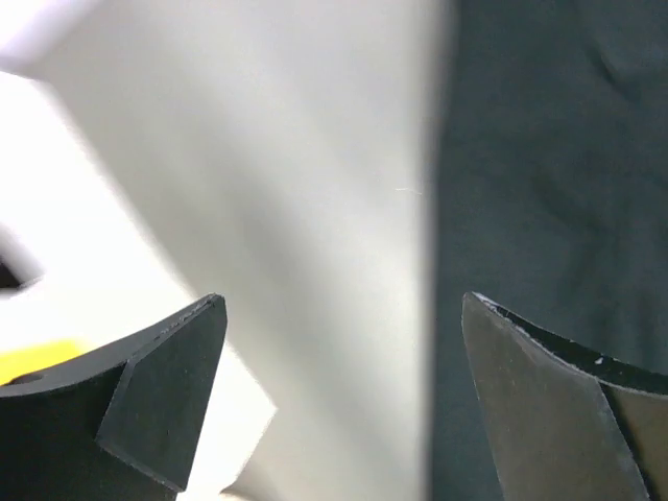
[INFO] point 222,213 depth estimate: 32 cm.
[INFO] point 252,482/point 360,49 farther from lens: Point 252,482.
[INFO] estimated depth of point 310,286: 31 cm.
[INFO] distance from point 310,286 to point 241,79: 16 cm.
[INFO] point 241,79 distance from lens: 30 cm.
[INFO] point 405,181 distance from lens: 29 cm.
[INFO] point 222,213 distance from point 405,181: 14 cm.
